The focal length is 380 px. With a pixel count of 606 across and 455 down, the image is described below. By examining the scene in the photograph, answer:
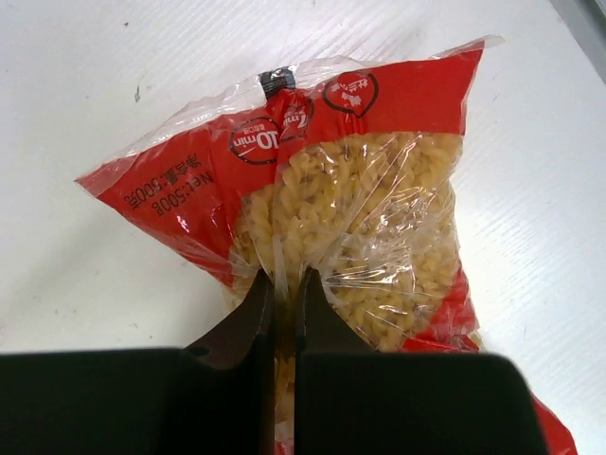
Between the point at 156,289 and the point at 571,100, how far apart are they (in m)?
0.24

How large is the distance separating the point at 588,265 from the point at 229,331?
0.21 meters

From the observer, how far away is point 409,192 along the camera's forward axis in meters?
0.14

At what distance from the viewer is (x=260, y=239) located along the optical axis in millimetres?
128

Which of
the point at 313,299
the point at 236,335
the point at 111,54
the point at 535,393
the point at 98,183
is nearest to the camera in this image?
the point at 535,393

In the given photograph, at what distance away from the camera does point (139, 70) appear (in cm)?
19.0

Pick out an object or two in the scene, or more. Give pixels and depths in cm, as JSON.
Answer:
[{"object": "pasta", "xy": [369, 199], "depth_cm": 13.8}]

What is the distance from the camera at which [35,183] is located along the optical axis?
0.659 ft

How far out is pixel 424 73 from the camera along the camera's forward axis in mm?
140

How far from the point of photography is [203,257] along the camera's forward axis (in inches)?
5.49

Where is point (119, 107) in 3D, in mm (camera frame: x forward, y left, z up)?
(193, 96, 64)

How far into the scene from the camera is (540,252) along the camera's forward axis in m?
0.20

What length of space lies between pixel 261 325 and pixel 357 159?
72mm

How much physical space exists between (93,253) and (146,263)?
0.03m

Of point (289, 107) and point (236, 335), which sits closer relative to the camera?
point (236, 335)

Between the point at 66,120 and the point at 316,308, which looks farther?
the point at 66,120

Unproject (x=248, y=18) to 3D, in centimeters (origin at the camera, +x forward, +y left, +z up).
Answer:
(18.5, 2.8, 10.5)

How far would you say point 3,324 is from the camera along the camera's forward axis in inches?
8.51
